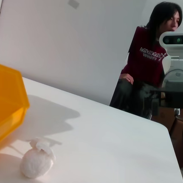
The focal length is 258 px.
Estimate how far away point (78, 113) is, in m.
0.703
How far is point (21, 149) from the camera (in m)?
0.478
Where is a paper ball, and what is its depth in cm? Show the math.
Location: (37, 162)
Opposite edges: (25, 153), (52, 166)
Apparent size = √((52 − 25)² + (166 − 153)²) = 30 px
Actual size ≈ 4.6 cm
Distance from the camera = focal length × actual size ÷ apparent size = 258 × 4.6 ÷ 30 = 39.6 cm
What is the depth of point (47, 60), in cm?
82.8
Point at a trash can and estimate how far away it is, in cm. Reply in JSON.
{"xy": [9, 102], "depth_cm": 49.9}
